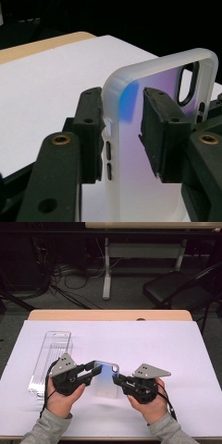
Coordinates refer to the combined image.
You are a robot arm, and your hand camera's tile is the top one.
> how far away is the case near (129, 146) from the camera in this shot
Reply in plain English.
It's about 125 mm away.
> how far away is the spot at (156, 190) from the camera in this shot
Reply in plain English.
It's about 158 mm away.
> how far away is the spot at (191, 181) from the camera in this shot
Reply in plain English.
It's about 70 mm away.
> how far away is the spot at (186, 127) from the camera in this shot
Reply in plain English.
It's about 74 mm away.
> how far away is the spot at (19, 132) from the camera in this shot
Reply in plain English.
It's about 297 mm away.
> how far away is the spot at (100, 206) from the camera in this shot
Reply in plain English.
It's about 235 mm away.
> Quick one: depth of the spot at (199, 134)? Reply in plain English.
Looks like 73 mm.
